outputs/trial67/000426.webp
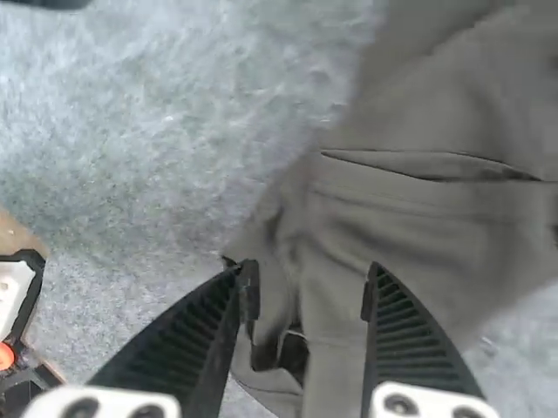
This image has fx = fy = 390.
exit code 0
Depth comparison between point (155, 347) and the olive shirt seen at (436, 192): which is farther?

the olive shirt seen at (436, 192)

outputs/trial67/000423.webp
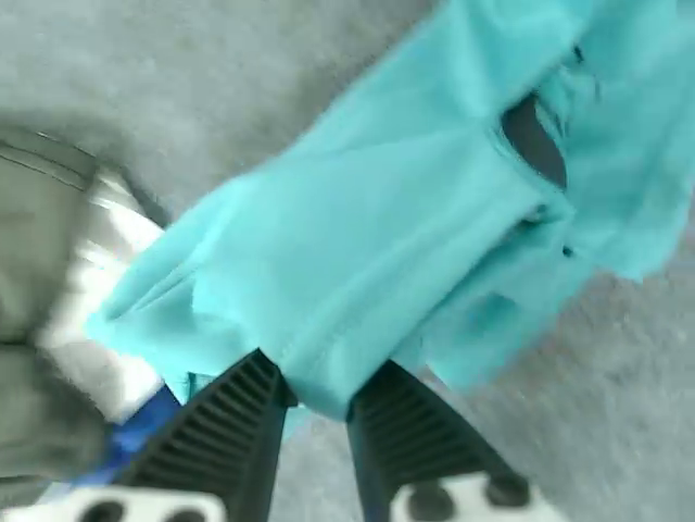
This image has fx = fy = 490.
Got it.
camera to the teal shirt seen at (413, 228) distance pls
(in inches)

~4.8 inches

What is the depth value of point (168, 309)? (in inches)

~5.9 inches

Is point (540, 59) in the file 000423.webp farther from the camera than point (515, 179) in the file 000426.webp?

no

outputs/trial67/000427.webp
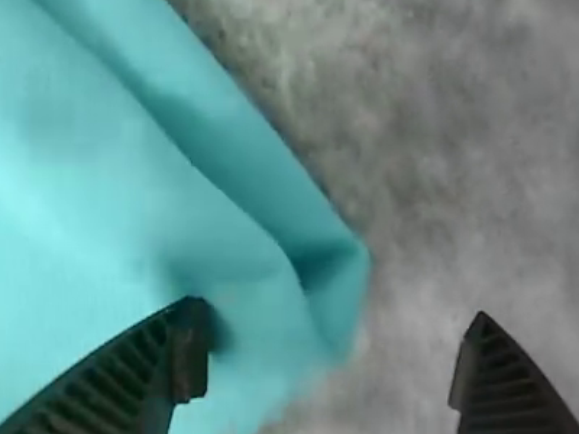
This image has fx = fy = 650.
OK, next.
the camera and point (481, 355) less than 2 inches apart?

no

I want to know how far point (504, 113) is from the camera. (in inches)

~5.1 inches

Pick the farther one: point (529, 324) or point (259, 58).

point (529, 324)

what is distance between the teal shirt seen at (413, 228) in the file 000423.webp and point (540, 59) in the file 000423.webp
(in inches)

~3.0 inches

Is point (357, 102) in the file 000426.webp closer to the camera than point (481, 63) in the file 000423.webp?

no

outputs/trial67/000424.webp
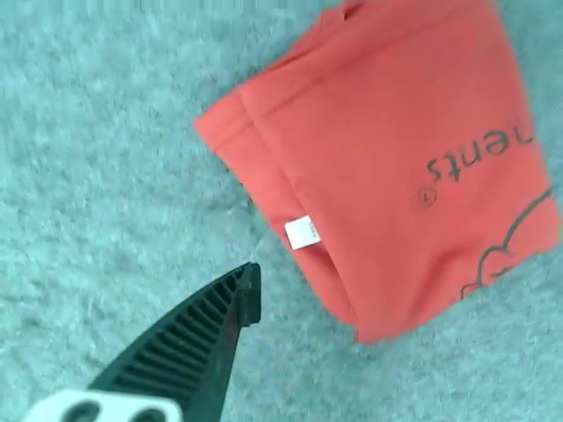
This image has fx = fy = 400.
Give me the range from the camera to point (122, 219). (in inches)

~9.2 inches

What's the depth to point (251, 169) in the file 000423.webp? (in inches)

~10.1 inches

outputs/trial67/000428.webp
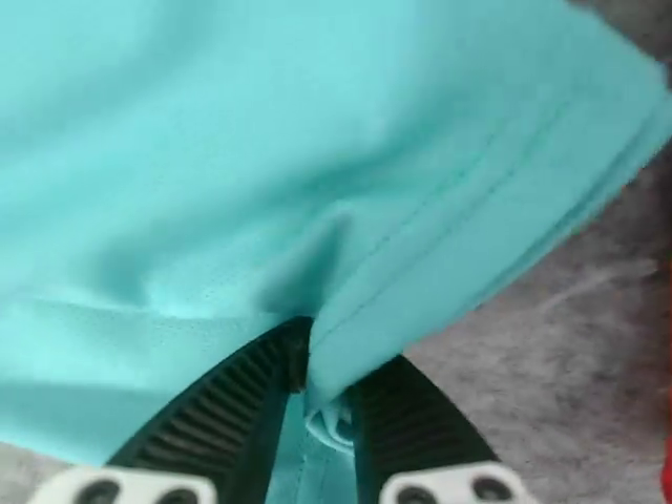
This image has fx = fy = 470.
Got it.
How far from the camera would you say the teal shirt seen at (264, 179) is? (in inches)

~4.3 inches

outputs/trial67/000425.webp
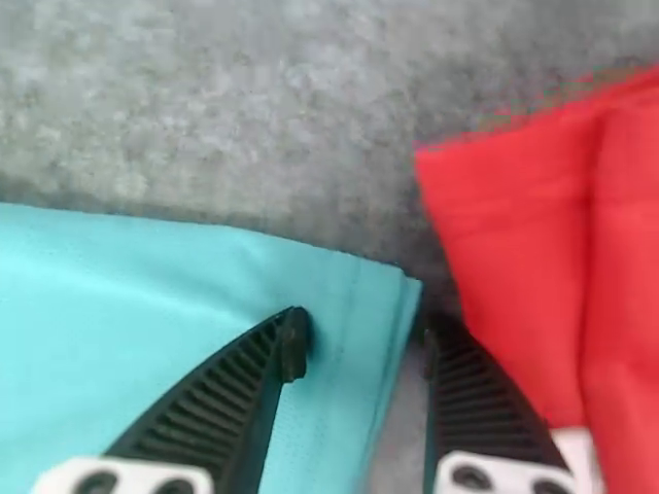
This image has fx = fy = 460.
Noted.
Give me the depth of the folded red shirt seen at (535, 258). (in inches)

~3.9 inches

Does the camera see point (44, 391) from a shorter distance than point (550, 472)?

no

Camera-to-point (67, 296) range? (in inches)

~4.7 inches

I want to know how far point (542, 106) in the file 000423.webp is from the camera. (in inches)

~6.5 inches

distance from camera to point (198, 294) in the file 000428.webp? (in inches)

~4.8 inches

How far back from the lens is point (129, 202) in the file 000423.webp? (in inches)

~9.9 inches

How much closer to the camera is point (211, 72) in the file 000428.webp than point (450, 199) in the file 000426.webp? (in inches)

4.1 inches

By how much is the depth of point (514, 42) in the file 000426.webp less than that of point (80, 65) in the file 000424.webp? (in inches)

1.5 inches

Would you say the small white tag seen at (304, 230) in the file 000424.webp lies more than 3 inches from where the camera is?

yes

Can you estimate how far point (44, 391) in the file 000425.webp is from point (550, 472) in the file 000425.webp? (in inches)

~4.8 inches

